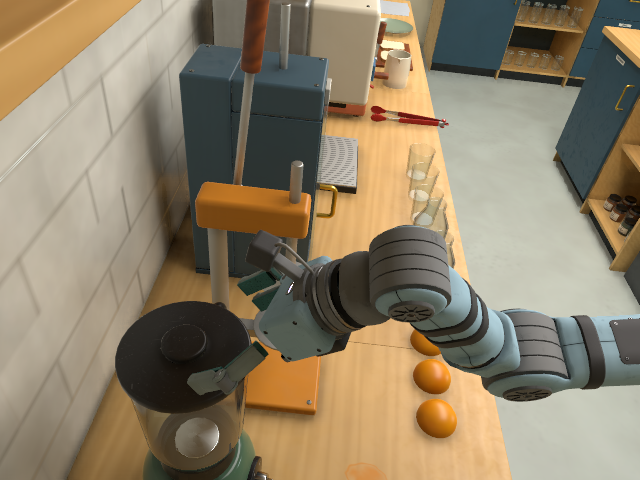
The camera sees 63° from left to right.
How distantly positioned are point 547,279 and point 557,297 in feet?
0.408

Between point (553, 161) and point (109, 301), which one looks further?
point (553, 161)

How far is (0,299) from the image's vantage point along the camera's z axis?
589 mm

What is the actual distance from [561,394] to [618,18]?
349.5 cm

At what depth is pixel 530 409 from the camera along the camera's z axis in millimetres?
2040

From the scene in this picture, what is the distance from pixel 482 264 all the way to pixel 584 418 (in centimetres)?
88.5

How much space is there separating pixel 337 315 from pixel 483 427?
25.88 inches

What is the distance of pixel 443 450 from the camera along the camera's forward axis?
0.907m

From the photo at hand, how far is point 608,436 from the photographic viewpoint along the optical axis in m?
1.979

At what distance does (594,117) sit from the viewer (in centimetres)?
303.6

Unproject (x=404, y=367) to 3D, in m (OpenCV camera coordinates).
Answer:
(0.168, 0.253, 1.034)

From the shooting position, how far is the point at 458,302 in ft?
1.395

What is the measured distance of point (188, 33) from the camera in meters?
1.193

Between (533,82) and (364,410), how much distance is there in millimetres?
4454

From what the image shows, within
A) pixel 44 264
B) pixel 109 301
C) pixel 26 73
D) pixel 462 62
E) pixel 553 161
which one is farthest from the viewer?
pixel 462 62

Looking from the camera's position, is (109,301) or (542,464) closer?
(109,301)

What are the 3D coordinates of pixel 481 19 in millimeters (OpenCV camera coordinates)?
(1326, -1811, 4274)

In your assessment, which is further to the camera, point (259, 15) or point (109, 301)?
point (109, 301)

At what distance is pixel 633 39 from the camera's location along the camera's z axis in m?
2.850

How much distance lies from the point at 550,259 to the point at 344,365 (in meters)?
2.099

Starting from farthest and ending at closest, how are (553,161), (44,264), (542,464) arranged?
(553,161) > (542,464) > (44,264)

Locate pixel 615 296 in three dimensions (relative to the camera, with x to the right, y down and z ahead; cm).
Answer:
(146.7, 28.0, 258.3)

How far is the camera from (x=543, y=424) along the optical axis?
78.49 inches
